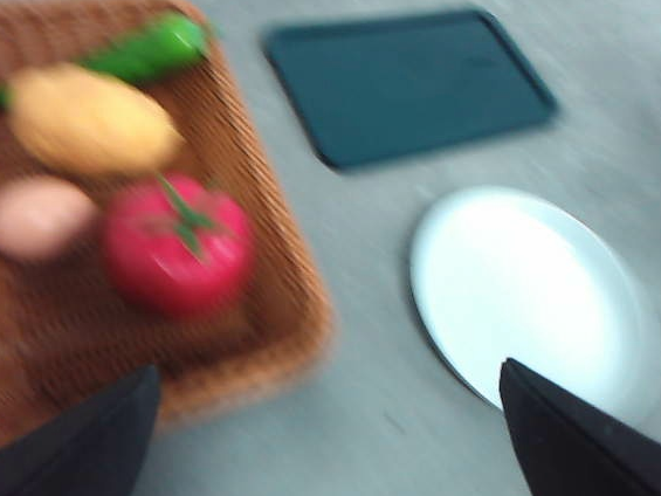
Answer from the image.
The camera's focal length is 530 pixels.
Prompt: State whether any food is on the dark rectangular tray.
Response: No, the tray is empty.

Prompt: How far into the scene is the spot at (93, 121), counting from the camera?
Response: 13 inches

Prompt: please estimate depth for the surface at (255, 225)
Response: 13 inches

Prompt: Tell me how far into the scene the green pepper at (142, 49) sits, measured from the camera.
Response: 14 inches

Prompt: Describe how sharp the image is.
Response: The image is quite blurry, with soft edges on the objects throughout.

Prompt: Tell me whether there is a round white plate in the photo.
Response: Yes, a round white plate lies on the right side.

